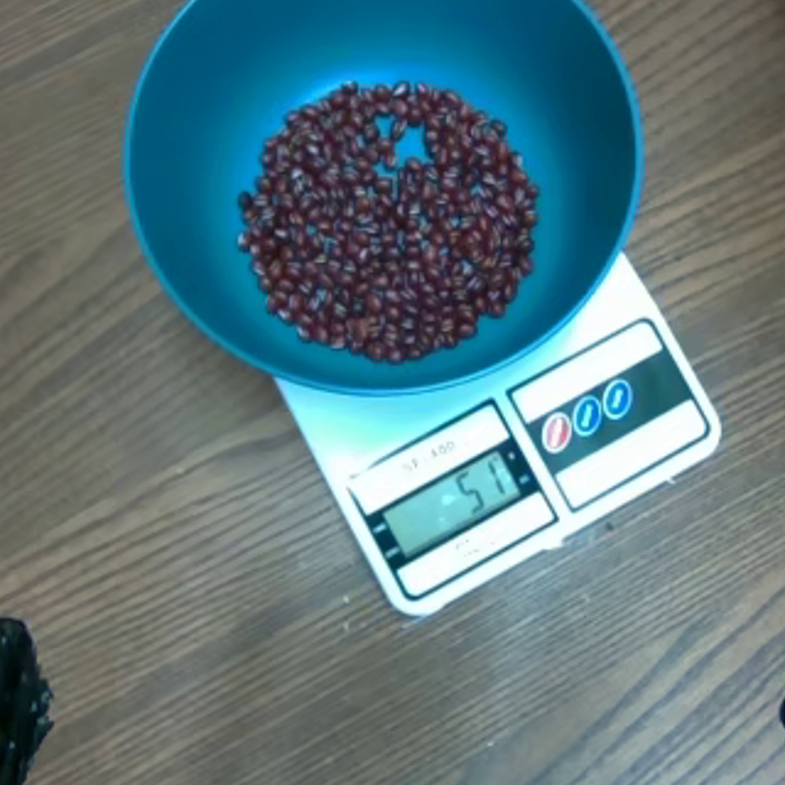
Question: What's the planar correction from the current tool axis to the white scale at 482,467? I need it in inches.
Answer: 0.8 to the right, 3.8 down

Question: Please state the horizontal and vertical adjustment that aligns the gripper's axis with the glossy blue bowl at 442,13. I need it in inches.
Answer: 0.2 to the right, 2.6 up

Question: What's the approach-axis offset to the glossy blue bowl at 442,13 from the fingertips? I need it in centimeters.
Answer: 26.6

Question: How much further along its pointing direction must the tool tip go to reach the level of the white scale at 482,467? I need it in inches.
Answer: 7.9

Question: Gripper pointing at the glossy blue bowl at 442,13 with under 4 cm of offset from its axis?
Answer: No

